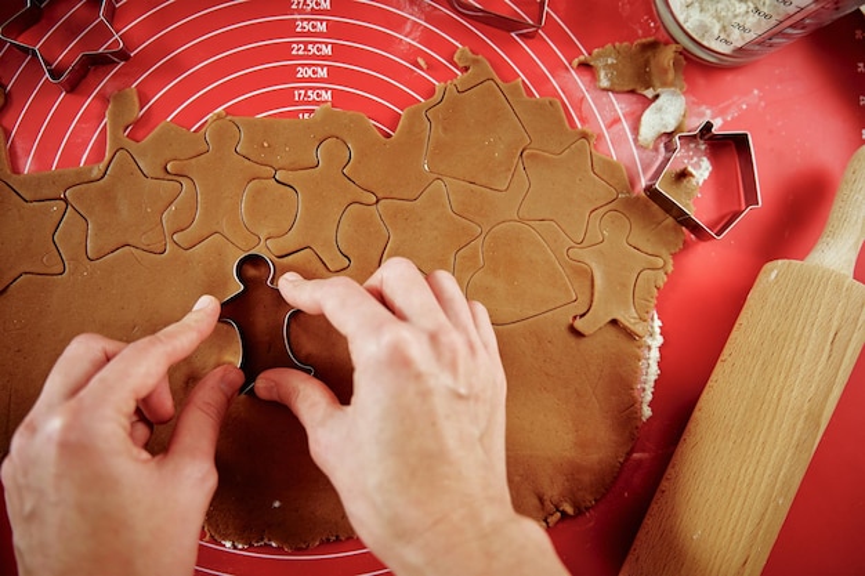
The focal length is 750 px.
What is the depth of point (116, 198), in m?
0.371
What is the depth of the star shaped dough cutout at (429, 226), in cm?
37.7
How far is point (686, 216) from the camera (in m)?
0.394
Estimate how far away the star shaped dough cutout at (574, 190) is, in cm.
38.6
